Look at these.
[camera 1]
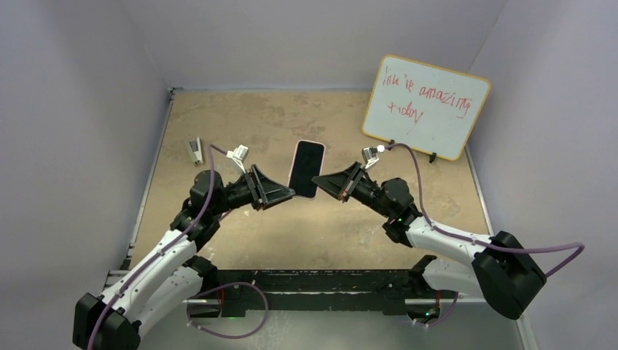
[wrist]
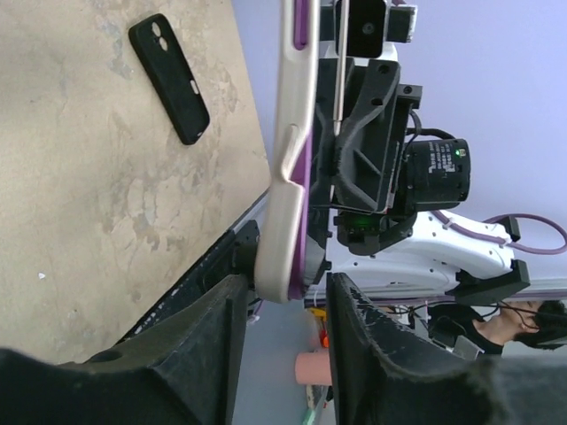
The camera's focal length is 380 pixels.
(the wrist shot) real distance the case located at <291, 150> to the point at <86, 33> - 351 millimeters
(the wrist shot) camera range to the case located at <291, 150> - 120 millimeters
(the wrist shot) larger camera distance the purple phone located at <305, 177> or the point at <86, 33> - the point at <86, 33>
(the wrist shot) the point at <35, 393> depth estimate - 38 millimeters
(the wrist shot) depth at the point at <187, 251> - 496 millimeters
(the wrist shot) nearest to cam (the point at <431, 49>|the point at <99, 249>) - the point at <99, 249>
